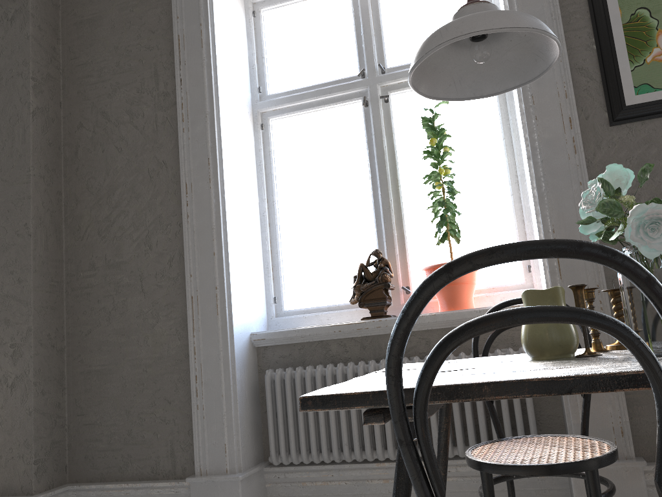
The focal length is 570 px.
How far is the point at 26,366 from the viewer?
8.53 ft

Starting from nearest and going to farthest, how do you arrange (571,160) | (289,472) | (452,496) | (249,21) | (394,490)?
(394,490) < (571,160) < (452,496) < (289,472) < (249,21)

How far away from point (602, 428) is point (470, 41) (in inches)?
56.8

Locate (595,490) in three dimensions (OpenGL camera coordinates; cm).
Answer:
(64, -64, -152)

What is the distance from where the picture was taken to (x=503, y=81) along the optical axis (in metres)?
1.59

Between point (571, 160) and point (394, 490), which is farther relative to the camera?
point (571, 160)

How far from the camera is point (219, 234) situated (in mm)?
2614

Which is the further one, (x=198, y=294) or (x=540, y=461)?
(x=198, y=294)

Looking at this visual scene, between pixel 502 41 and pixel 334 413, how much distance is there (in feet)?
5.52

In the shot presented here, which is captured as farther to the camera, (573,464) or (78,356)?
(78,356)

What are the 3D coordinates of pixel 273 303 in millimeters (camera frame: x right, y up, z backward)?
(-422, -282, -2925)

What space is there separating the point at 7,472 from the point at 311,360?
1.44 metres

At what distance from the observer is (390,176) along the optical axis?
9.39ft

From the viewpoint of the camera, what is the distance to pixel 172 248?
2.70m

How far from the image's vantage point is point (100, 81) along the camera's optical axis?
2.94 meters

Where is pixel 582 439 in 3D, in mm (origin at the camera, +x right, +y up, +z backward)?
(714, -602, -1806)

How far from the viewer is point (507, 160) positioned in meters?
2.71

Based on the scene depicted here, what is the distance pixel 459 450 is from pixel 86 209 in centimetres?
211

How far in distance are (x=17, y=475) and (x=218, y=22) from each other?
2303mm

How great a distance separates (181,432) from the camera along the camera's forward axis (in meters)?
2.56

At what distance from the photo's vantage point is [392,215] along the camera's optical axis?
2.81 metres

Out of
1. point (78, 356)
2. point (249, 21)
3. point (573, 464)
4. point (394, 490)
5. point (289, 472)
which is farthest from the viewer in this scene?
point (249, 21)

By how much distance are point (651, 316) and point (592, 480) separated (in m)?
0.66
